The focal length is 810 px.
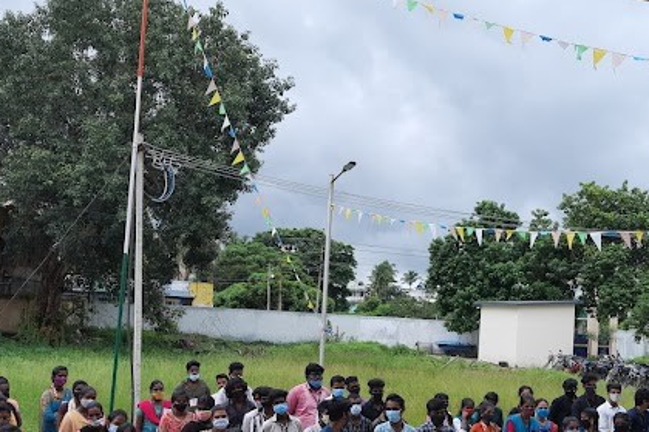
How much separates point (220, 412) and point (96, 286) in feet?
69.0

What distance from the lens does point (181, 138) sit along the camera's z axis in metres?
21.9

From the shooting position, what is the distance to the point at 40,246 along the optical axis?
969 inches

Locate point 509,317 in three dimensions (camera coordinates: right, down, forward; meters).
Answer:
(6.33, 3.51, 28.51)

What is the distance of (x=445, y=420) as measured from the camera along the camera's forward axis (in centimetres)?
662

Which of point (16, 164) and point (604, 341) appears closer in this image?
point (16, 164)

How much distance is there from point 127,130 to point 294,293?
2240cm

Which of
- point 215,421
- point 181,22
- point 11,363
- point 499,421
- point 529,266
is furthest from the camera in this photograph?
point 529,266

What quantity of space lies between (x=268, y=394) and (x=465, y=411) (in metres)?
2.39

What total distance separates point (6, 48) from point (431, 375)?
1496 cm

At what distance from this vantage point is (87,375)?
17.0 metres

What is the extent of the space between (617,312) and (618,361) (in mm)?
2715

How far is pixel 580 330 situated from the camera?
32.2 metres

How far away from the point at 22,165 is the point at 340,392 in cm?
1599

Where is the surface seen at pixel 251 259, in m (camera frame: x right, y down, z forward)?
(-4.31, 2.59, 47.40)

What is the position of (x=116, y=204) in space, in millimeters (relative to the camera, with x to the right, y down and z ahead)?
(-5480, -305, 21175)

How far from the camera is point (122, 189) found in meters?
20.8

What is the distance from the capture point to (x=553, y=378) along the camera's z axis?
21.8 m

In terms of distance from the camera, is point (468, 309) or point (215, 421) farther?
point (468, 309)

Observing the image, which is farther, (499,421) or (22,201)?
(22,201)

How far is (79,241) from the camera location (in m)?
21.8

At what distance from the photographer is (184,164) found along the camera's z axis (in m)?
21.1

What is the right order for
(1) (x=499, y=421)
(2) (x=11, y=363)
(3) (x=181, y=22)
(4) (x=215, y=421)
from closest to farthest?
(4) (x=215, y=421) → (1) (x=499, y=421) → (2) (x=11, y=363) → (3) (x=181, y=22)
